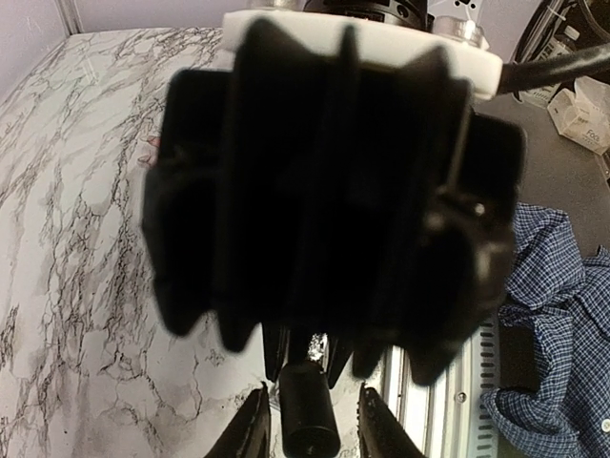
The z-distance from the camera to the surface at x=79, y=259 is 27.8 centimetres.
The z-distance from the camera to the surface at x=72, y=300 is 25.8 centimetres.
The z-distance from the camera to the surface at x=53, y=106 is 38.1 centimetres.
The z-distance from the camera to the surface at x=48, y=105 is 38.2 centimetres.
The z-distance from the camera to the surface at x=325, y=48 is 3.4 centimetres.
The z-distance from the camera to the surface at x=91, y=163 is 33.5 centimetres.
